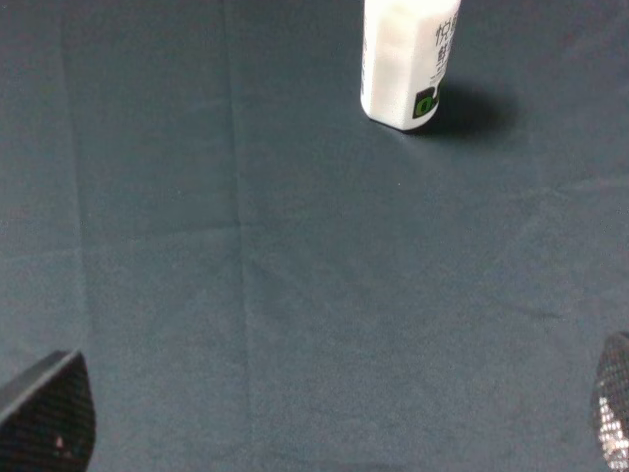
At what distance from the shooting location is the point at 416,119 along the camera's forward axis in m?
0.428

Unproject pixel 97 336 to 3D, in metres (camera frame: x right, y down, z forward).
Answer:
(-0.129, 0.060, 0.363)

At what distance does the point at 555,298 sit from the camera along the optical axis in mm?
371

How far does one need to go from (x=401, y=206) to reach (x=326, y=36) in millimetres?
166

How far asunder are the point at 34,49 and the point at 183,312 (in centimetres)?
26.0

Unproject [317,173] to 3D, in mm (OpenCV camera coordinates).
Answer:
(2, -43, 419)

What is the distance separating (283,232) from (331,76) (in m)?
0.140

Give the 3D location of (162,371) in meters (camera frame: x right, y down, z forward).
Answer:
(-0.088, 0.078, 0.353)

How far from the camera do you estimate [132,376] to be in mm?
351

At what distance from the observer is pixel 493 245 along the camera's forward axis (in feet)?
1.279

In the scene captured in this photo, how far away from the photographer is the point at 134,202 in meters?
0.409

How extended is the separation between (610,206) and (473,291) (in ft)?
0.374

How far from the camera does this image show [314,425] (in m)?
0.337

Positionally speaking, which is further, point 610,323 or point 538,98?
point 538,98

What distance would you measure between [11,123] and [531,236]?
371 mm

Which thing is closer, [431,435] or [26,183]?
[431,435]

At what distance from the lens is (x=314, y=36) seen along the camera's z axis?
0.483 m

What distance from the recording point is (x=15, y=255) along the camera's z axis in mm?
390

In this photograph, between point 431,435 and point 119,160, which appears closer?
point 431,435

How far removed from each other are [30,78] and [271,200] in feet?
0.707

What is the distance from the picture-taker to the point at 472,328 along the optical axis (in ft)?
1.192
